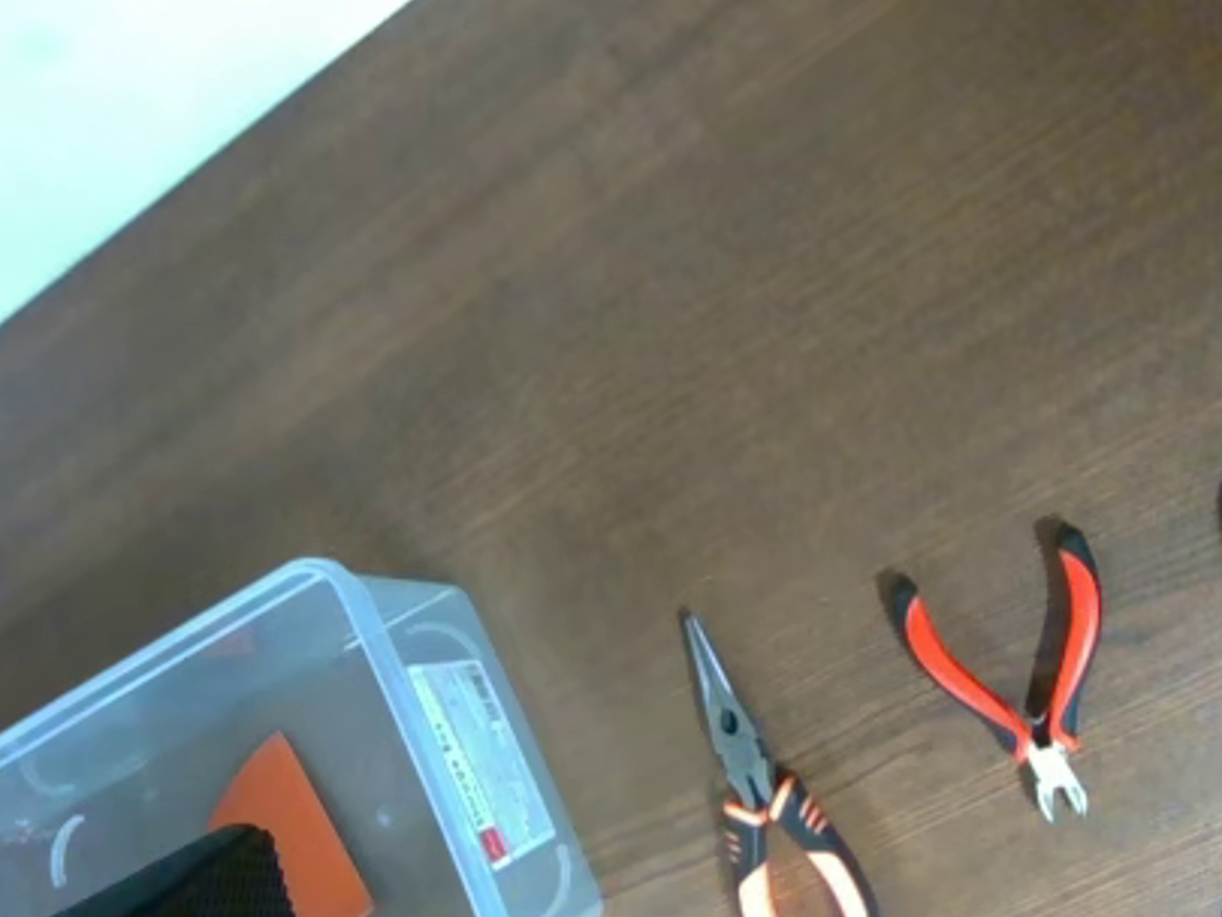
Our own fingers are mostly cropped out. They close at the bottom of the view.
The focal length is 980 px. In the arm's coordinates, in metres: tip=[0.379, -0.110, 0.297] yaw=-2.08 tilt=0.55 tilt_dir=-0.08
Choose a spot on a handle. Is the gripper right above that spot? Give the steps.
Handle: pixel (948, 674)
Going straight down, the gripper lands at: (947, 660)
Offset right in the image ≈ 0.001 m
Offset up in the image ≈ -0.005 m
Image right, in the arm's axes = (cos(yaw), sin(yaw)) = (cos(-2.08), sin(-2.08)) = (-0.487, -0.873)
Image up, in the arm's axes = (-sin(yaw), cos(yaw)) = (0.873, -0.487)
Move = offset right · image right + offset up · image up = 0.001 · (-0.487, -0.873) + (-0.005) · (0.873, -0.487) = (-0.005, 0.002) m
New position = tip + move = (0.379, -0.110) + (-0.005, 0.002) = (0.374, -0.108) m
Distance to move = √((-0.005)² + 0.002²) = 0.005 m
Lined up (within 0.02 m)? 0.005 < 0.02, so yes
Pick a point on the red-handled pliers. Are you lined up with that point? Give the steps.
Red-handled pliers: pixel (1036, 734)
Going straight down, the gripper lands at: (947, 660)
Offset right in the image ≈ 0.033 m
Offset up in the image ≈ -0.028 m
Image right, in the arm's axes = (cos(yaw), sin(yaw)) = (cos(-2.08), sin(-2.08)) = (-0.487, -0.873)
Image up, in the arm's axes = (-sin(yaw), cos(yaw)) = (0.873, -0.487)
Move = offset right · image right + offset up · image up = 0.033 · (-0.487, -0.873) + (-0.028) · (0.873, -0.487) = (-0.041, -0.015) m
New position = tip + move = (0.379, -0.110) + (-0.041, -0.015) = (0.338, -0.125) m
Distance to move = √((-0.041)² + (-0.015)²) = 0.044 m
Lined up (within 0.02 m)? 0.044 ≥ 0.02, so no
